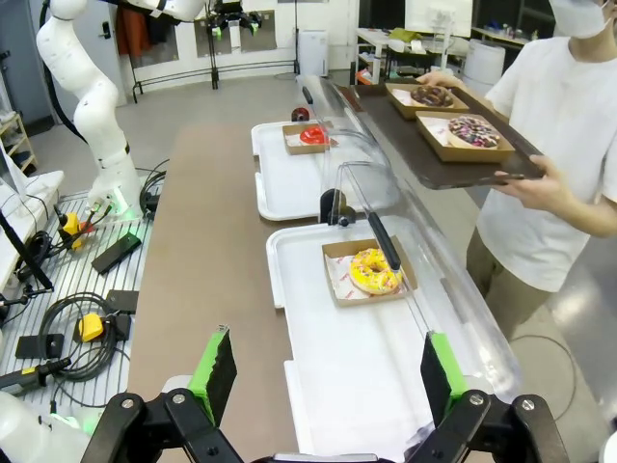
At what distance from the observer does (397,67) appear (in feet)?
9.315

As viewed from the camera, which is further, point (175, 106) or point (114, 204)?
point (175, 106)

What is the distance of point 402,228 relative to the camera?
528mm

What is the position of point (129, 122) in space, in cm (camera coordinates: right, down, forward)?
(-187.7, -121.7, 319.0)

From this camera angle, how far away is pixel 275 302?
0.556 m

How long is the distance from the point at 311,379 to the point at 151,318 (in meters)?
0.298

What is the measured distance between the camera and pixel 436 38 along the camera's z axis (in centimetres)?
274.0

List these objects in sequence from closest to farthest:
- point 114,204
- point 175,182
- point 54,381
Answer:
1. point 54,381
2. point 175,182
3. point 114,204

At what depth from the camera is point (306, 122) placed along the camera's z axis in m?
1.026

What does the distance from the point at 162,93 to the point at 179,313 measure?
4071 mm

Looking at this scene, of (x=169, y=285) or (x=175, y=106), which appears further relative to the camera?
(x=175, y=106)

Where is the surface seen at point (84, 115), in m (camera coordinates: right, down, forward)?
(-0.589, -0.325, 0.744)

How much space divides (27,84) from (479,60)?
5.224m

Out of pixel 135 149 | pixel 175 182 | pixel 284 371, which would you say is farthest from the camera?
pixel 135 149

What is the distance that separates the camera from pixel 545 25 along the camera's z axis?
3521mm

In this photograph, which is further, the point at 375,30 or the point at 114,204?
the point at 375,30

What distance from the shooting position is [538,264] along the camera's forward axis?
2.123 ft

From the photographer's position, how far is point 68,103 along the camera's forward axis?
10.915 feet

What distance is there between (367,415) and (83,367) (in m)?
0.597

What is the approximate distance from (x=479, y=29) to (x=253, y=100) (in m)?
3.104

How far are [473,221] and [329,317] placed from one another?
1850 mm

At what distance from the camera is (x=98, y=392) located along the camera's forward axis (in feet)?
1.927

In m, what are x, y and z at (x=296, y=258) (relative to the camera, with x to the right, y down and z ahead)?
(-0.024, 0.036, 0.653)
